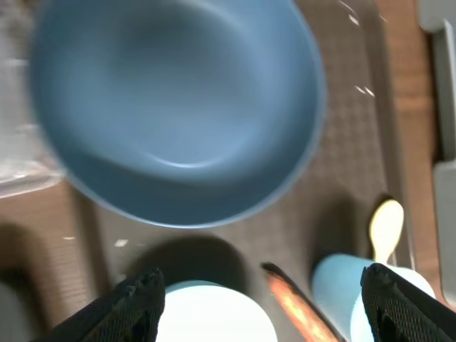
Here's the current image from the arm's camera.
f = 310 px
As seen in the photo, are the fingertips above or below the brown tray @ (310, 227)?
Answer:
below
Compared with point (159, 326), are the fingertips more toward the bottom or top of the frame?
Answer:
top
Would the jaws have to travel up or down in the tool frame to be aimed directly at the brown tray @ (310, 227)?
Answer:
down
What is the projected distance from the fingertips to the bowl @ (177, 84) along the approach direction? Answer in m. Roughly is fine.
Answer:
0.19
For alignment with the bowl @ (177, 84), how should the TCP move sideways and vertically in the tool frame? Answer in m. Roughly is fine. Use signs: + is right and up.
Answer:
-0.07, +0.02
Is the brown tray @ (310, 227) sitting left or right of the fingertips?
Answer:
right
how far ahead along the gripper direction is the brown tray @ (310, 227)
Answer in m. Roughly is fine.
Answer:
0.17
